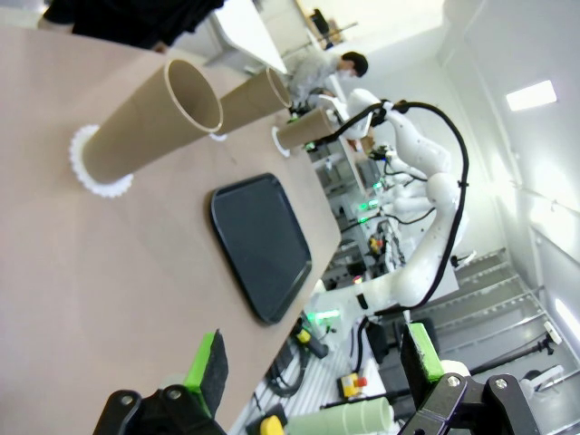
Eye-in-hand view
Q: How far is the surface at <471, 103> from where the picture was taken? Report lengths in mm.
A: 4056
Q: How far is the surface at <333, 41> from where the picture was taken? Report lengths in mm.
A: 4023
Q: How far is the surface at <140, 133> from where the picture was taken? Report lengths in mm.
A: 292
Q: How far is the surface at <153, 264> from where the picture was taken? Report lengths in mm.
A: 389
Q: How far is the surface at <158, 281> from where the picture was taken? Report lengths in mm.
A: 386
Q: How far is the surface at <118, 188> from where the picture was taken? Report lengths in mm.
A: 372
